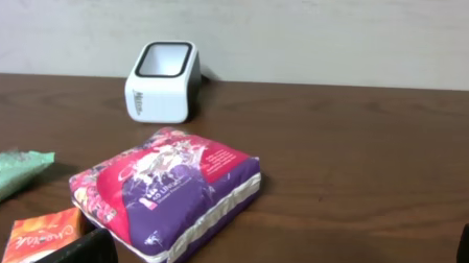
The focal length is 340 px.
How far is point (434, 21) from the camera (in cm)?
53.6
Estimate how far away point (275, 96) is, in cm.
56.0
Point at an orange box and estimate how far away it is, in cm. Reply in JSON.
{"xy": [42, 234], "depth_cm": 27.1}
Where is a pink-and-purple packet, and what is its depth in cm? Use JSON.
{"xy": [163, 194], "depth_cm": 26.9}
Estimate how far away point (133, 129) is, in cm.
46.9
